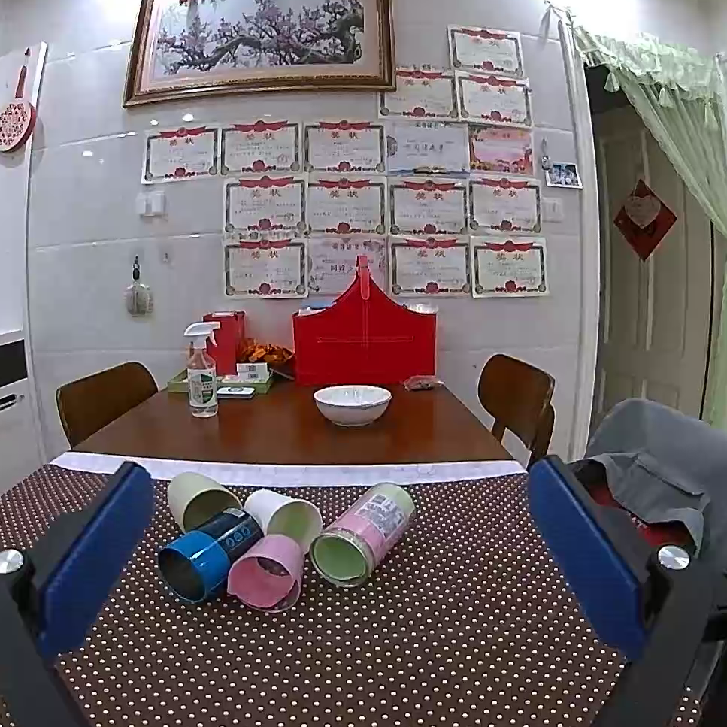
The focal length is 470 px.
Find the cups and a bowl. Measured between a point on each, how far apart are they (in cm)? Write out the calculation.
Cups: at (268, 545), depth ≈ 42.9 cm
Bowl: at (352, 404), depth ≈ 105.0 cm
Offset across the image ≈ 11.4 cm
Depth offset = 105.0 - 42.9 = 62.1 cm
Distance = sqrt(offset across the image^2 + depth offset^2) = sqrt(11.4^2 + 62.1^2) = 63.1 cm
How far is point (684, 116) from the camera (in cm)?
139.8
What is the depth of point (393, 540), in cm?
48.0
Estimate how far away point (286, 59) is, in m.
1.429
